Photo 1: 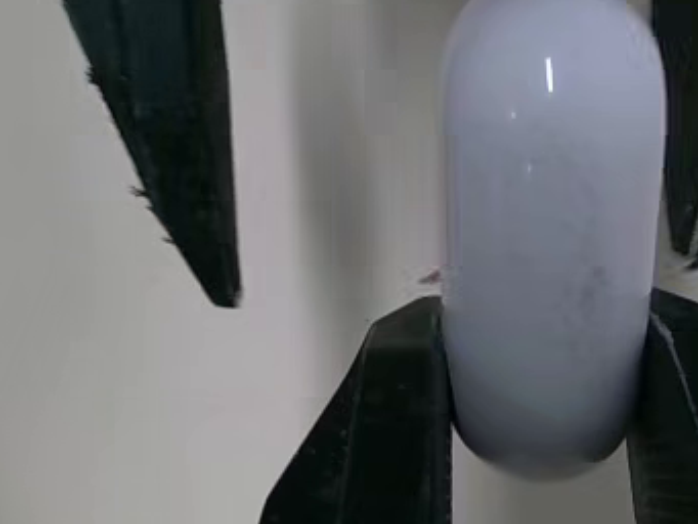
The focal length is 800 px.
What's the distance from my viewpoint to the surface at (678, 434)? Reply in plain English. Looks like 0.068 metres.
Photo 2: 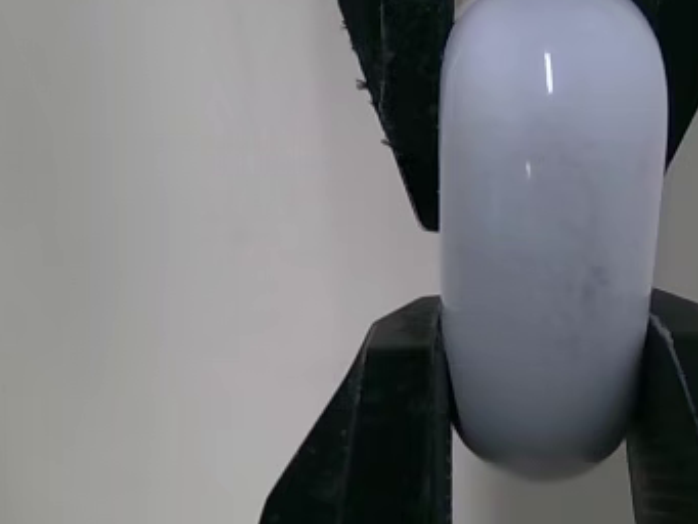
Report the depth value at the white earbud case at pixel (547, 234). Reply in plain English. About 0.069 metres from the camera.
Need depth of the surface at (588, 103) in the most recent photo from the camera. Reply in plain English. It's roughly 0.066 metres from the lens.
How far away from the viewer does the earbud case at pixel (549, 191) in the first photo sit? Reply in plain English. Estimated at 0.069 metres.
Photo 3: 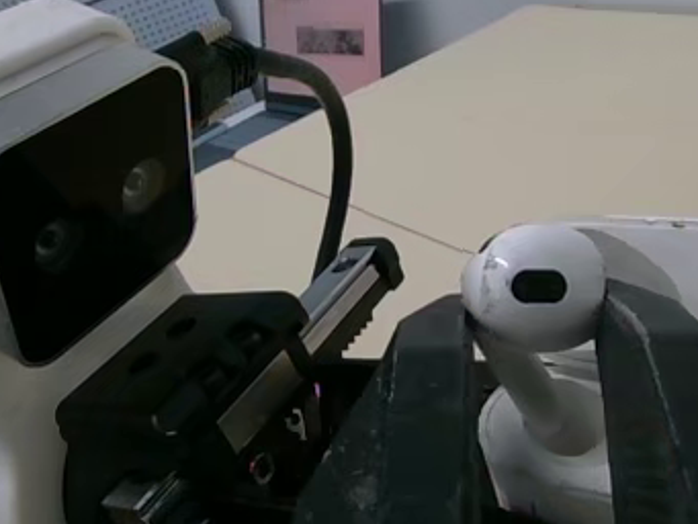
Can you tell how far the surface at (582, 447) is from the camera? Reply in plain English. The camera is 0.103 metres from the surface at (582, 447).
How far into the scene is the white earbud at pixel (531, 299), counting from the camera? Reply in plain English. 0.093 metres or so.
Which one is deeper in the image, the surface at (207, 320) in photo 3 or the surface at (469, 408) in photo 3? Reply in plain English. It would be the surface at (207, 320) in photo 3.
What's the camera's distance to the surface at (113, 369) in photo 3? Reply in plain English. It's roughly 0.145 metres from the lens.
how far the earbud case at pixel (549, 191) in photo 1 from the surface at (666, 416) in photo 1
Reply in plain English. Roughly 0.024 metres.
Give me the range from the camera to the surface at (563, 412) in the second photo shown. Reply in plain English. The depth is 0.074 metres.
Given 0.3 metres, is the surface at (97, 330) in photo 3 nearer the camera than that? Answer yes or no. Yes
